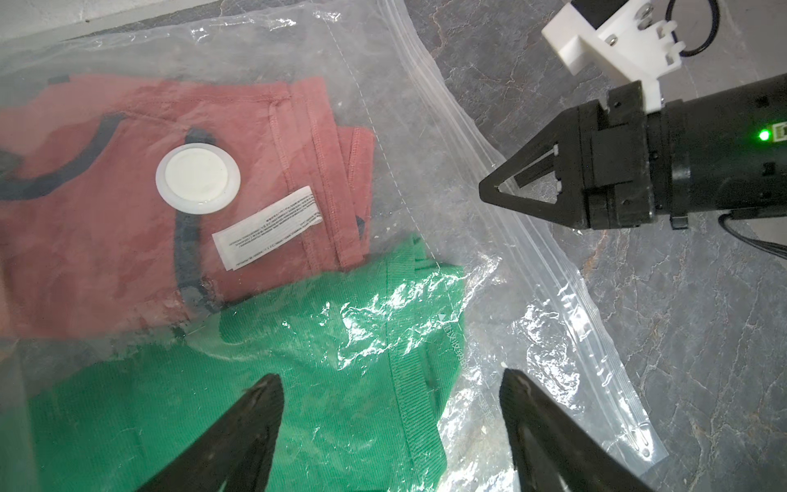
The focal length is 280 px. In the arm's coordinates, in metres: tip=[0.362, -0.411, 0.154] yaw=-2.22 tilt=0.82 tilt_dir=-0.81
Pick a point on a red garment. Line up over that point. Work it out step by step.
Red garment: pixel (106, 221)
Spot straight below the gripper: (364, 364)
Gap right in the image ~ -0.202 m
Gap up in the image ~ 0.097 m
Image right, in the arm's axes = (cos(yaw), sin(yaw)) = (cos(-2.22), sin(-2.22)) = (-0.605, -0.797)
Image up, in the arm's axes = (-sin(yaw), cos(yaw)) = (0.797, -0.605)
Move = gap right * image right + gap up * image up = -0.202 * (-0.605, -0.797) + 0.097 * (0.797, -0.605) = (0.200, 0.102) m
Goal = tip + move = (0.362, -0.411) + (0.200, 0.102) = (0.562, -0.309) m
Length of the move = sqrt(0.200**2 + 0.102**2) = 0.225 m
Lined up to begin with (within 0.02 m)? 0.225 >= 0.02, so no
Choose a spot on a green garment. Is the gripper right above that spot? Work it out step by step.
Green garment: pixel (298, 362)
Spot straight below the gripper: (364, 364)
Gap right in the image ~ -0.048 m
Gap up in the image ~ 0.002 m
Image right, in the arm's axes = (cos(yaw), sin(yaw)) = (cos(-2.22), sin(-2.22)) = (-0.605, -0.797)
Image up, in the arm's axes = (-sin(yaw), cos(yaw)) = (0.797, -0.605)
Move = gap right * image right + gap up * image up = -0.048 * (-0.605, -0.797) + 0.002 * (0.797, -0.605) = (0.031, 0.037) m
Goal = tip + move = (0.362, -0.411) + (0.031, 0.037) = (0.393, -0.374) m
Length of the move = sqrt(0.031**2 + 0.037**2) = 0.048 m
Lined up (within 0.02 m)? 0.048 >= 0.02, so no
